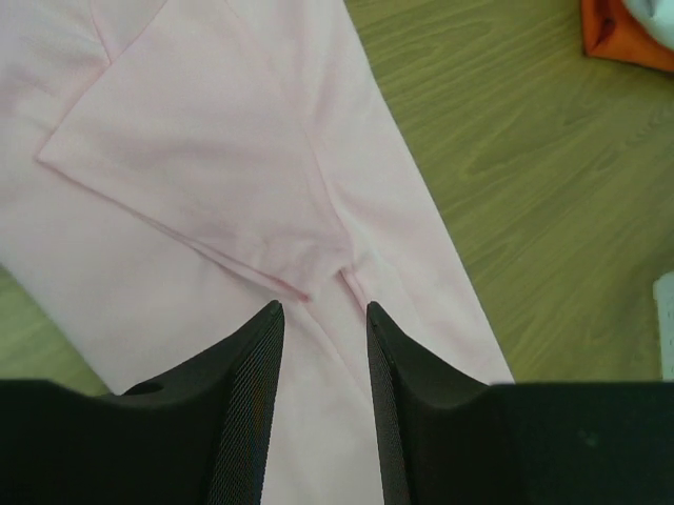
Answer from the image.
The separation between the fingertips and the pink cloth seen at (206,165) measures 13.0 centimeters.
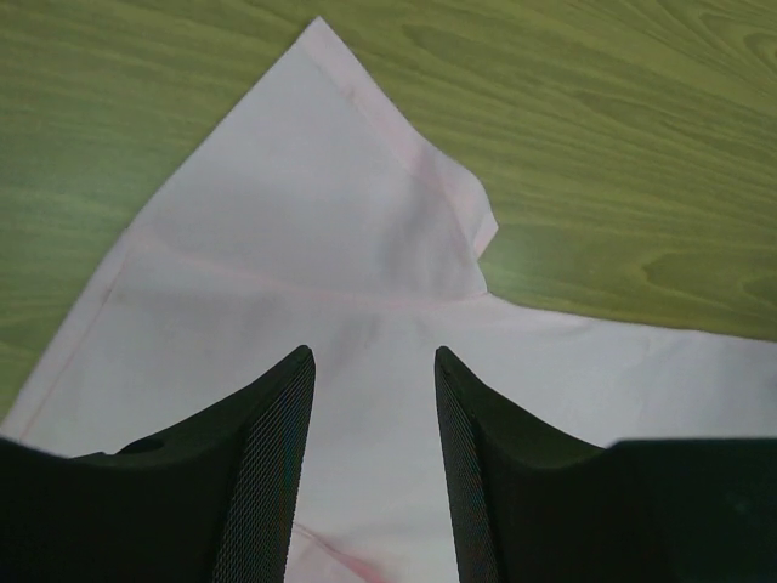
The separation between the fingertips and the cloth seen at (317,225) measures 10.9 centimeters.
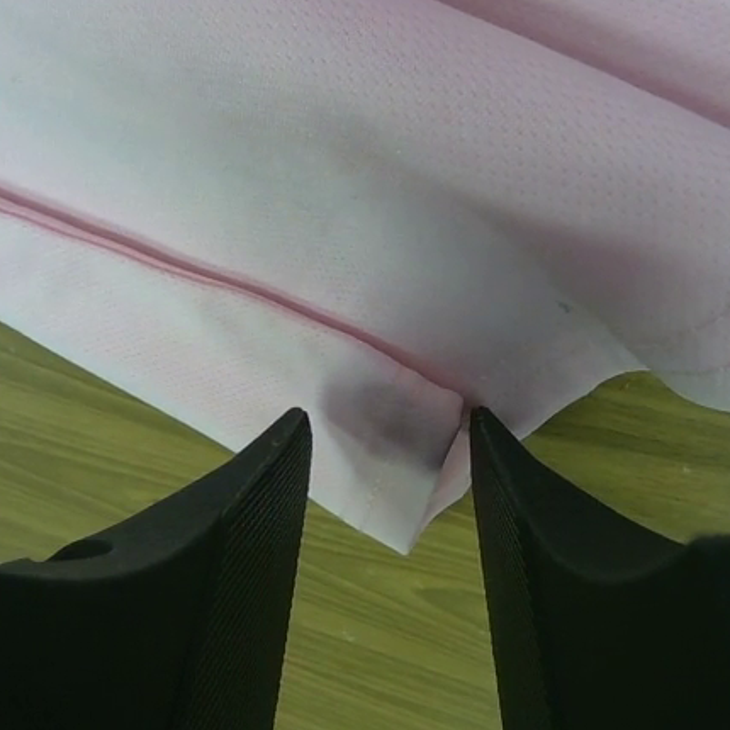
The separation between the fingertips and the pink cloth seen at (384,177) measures 5.6 centimeters.
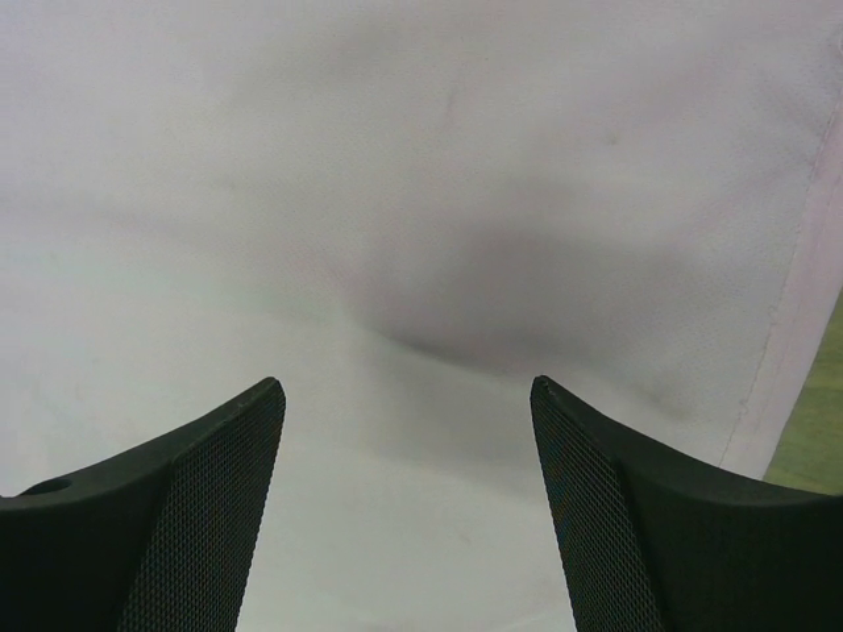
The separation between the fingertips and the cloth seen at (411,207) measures 5.8 centimeters.
